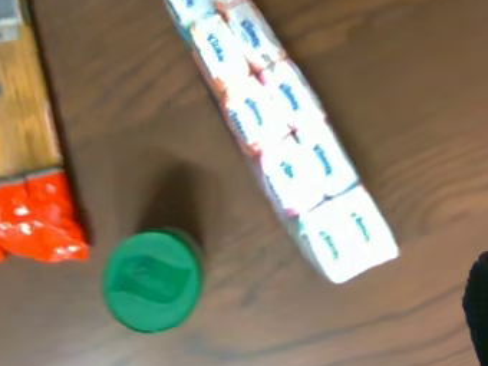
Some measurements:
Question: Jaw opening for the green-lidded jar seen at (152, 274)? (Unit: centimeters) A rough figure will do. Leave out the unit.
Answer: 7

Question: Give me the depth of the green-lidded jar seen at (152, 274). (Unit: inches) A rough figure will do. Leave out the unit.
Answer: 12

